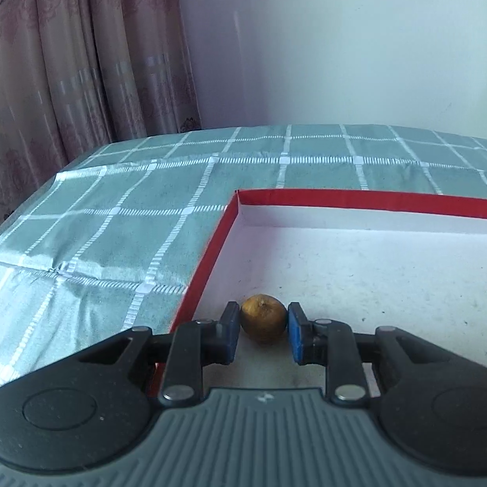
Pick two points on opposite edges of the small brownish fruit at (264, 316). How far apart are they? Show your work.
Actual size ≈ 2.7 cm
Opposite edges: (264, 294), (264, 344)
Apparent size = 344 − 294 = 50 px
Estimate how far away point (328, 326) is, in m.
0.104
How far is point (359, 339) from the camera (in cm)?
9.6
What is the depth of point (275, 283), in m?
0.198
